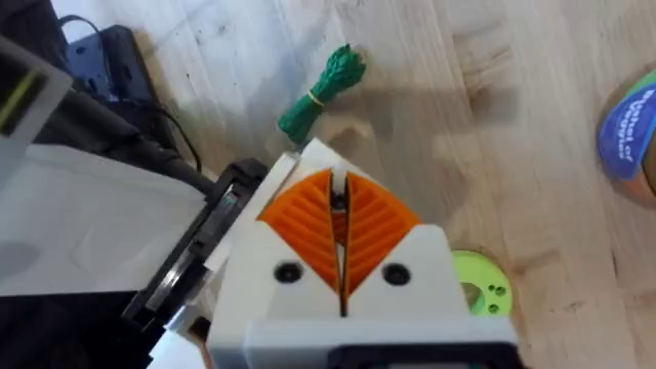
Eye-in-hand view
- 30 cm — is the short black bar at 196,257 closer than that to the camera? Return a boolean.
- true
- The spot at 178,106 from the spot at 359,22, distance?
- 19.8 cm
